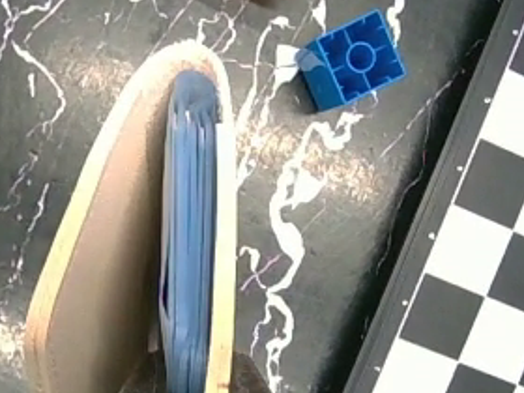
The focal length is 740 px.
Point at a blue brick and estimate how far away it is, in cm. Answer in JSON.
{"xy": [349, 62], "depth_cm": 32.5}
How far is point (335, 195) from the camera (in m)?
0.374
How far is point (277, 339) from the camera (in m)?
0.379
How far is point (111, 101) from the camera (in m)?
0.353
